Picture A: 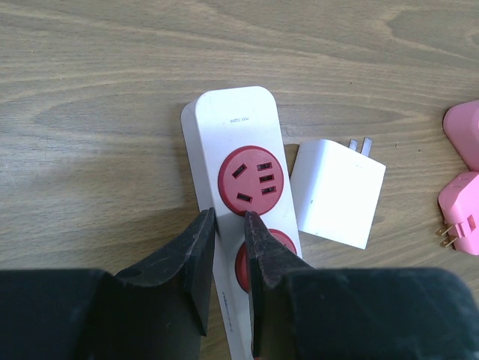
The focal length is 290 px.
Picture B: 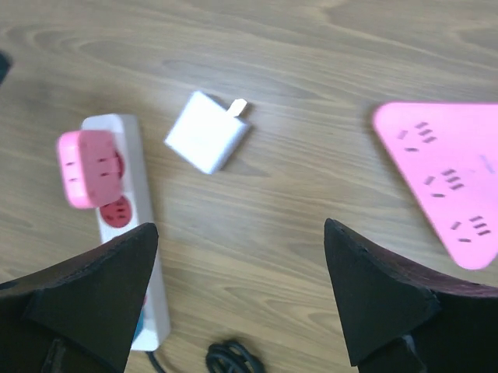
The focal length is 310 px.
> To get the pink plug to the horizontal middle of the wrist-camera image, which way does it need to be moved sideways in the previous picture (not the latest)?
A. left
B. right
A
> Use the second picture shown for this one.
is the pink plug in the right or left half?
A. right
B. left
B
